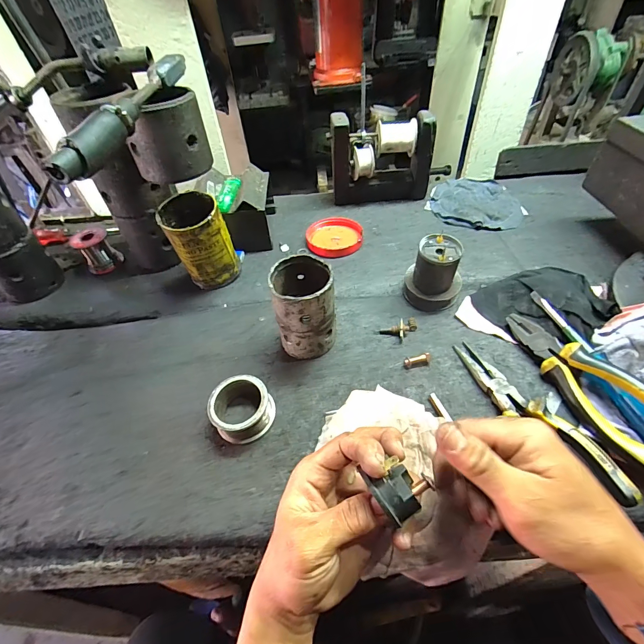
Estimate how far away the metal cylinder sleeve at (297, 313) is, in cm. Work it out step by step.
Opposite edges: (295, 254), (315, 358)
Real span ≈ 12.1 cm
Apparent span = sqrt((315 - 295)^2 + (358 - 254)^2) = 106 px
Focal length ≈ 340 px
Depth = focal length * real span / apparent span = 340 * 12.1 / 106 = 38.8 cm
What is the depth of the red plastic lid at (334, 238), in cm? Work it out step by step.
Opposite edges: (305, 237), (363, 237)
Real span ≈ 9.3 cm
Apparent span = 363 - 305 = 58 px
Depth = focal length * real span / apparent span = 340 * 9.3 / 58 = 54.5 cm
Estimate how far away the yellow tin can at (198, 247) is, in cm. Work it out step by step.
Opposite edges: (175, 195), (229, 284)
Real span ≈ 14.2 cm
Apparent span = sqrt((229 - 175)^2 + (284 - 195)^2) = 104 px
Depth = focal length * real span / apparent span = 340 * 14.2 / 104 = 46.4 cm
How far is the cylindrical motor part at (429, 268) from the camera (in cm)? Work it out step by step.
Opposite edges: (433, 233), (433, 312)
Real span ≈ 10.0 cm
Apparent span = 312 - 233 = 79 px
Depth = focal length * real span / apparent span = 340 * 10.0 / 79 = 43.0 cm
